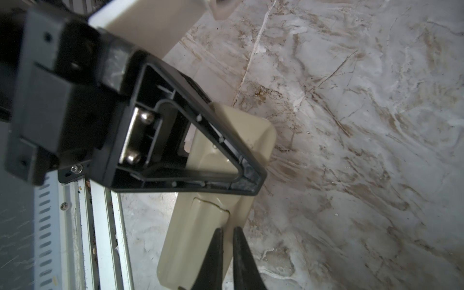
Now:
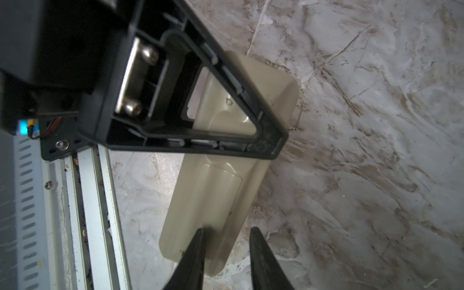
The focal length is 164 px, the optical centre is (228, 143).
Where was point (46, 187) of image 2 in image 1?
[62, 208]
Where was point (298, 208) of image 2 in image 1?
[293, 227]
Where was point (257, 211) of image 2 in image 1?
[253, 229]
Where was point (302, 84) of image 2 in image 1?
[294, 107]
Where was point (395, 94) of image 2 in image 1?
[383, 114]
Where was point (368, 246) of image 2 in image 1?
[362, 265]
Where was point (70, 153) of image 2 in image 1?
[83, 176]
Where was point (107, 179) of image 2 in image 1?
[115, 200]
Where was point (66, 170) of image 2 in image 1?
[79, 191]
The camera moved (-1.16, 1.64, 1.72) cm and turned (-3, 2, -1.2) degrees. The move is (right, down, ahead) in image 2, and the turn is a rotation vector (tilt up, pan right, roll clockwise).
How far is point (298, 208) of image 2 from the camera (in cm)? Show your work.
Same point in image 1: (293, 227)
Lens distortion: small
Corrected for the turn = (293, 227) rotated by (3, -2, 1.2) degrees = (283, 217)
Shift in x = 283 - 298 = -15 px
Pixels from centre = 283 - 228 = 55 px
Depth = (focal length * move right - pixels from centre * move ahead) / shift = (164 * (-1.16) - 55 * 1.72) / (-15) = (-190.24 - 94.6) / (-15) = -284.84 / (-15) = 19.0 cm
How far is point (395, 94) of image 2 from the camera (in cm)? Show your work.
Same point in image 1: (383, 114)
Lens distortion: small
Corrected for the turn = (383, 114) rotated by (3, -2, 1.2) degrees = (375, 109)
Shift in x = 375 - 395 = -20 px
Pixels from centre = 375 - 228 = 147 px
Depth = (focal length * move right - pixels from centre * move ahead) / shift = (164 * (-1.16) - 147 * 1.72) / (-20) = (-190.24 - 252.84) / (-20) = -443.08 / (-20) = 22.2 cm
